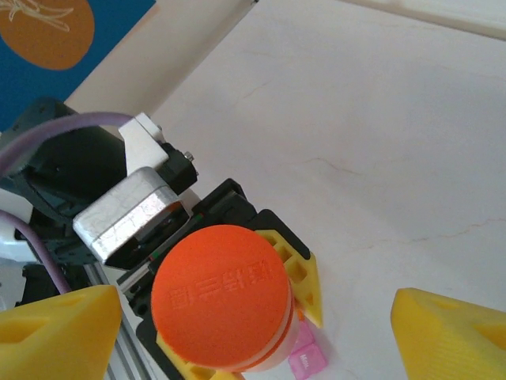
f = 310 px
the orange cap at (220, 294) est. width: 1.9 inches.
the orange cap at (220, 294) depth (from camera): 4.2 inches.
